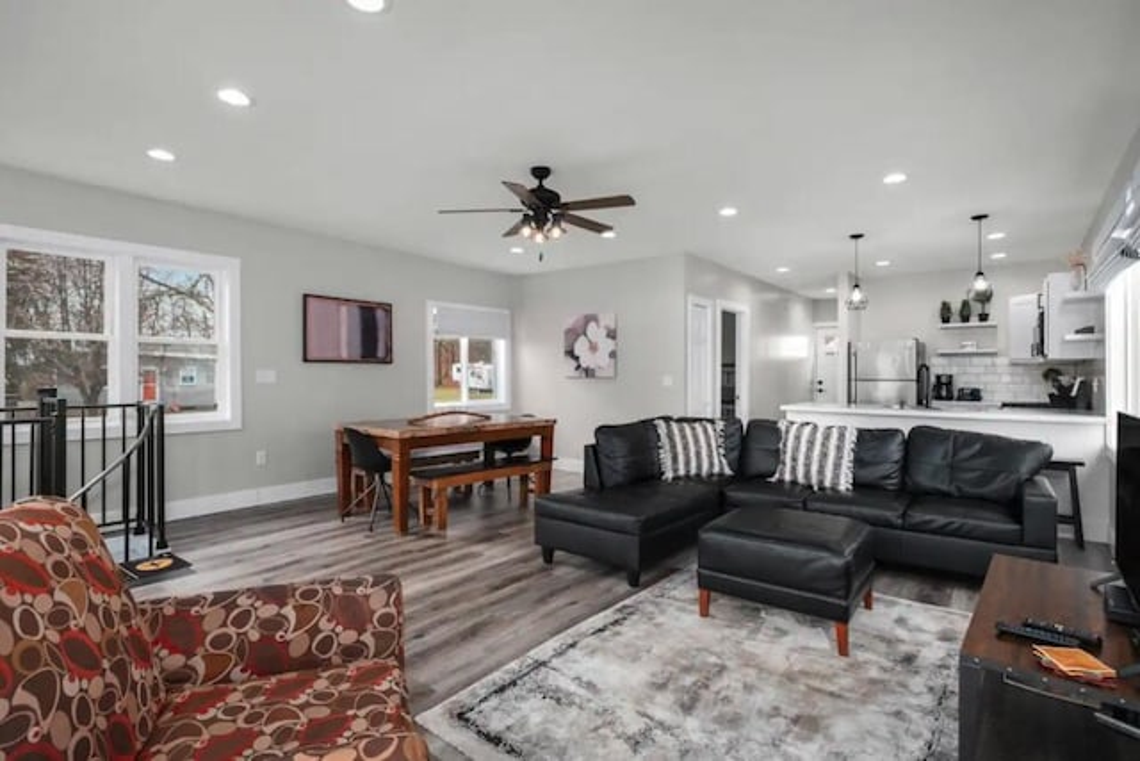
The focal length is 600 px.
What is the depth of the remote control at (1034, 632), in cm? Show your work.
Opposite edges: (995, 627), (1084, 640)
Physical span across the line of sight ≈ 25.0 cm
Span in the image = √((1084 - 995)² + (640 - 627)²) = 90 px
Depth = focal length · physical span / span in the image = 600 · 25.0 / 90 = 166.7 cm
